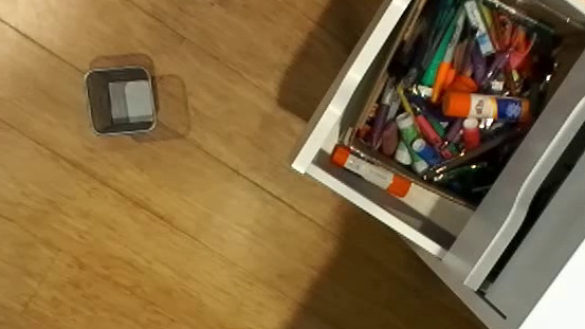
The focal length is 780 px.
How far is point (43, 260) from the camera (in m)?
1.312
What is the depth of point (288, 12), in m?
1.238
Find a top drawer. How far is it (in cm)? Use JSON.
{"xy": [461, 233], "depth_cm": 84.5}
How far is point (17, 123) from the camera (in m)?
1.253
